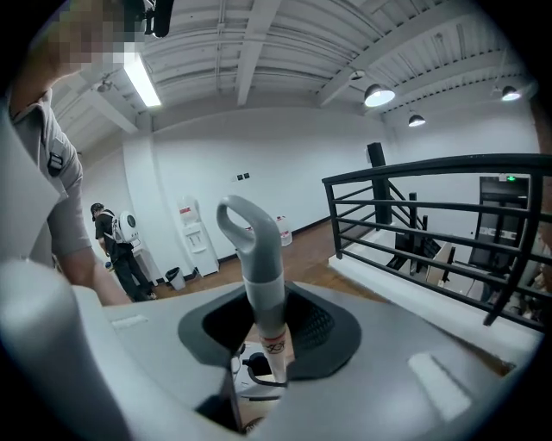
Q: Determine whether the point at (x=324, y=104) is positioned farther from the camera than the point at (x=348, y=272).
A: yes
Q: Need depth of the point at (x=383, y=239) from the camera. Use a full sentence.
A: The point at (x=383, y=239) sits 1.50 m from the camera.
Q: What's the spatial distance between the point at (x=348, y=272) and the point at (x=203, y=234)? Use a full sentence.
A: The point at (x=348, y=272) and the point at (x=203, y=234) sit about 1.99 m from each other.
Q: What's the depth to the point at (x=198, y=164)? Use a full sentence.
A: The z-distance from the camera to the point at (x=198, y=164) is 1.93 m.
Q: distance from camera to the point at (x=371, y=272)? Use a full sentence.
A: The distance between the lens and the point at (x=371, y=272) is 0.97 m.
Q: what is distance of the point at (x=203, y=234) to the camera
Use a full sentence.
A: The estimated depth of the point at (x=203, y=234) from the camera is 1.88 m.
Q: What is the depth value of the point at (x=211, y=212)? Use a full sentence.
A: Along the camera's viewing axis, the point at (x=211, y=212) is 2.12 m out.
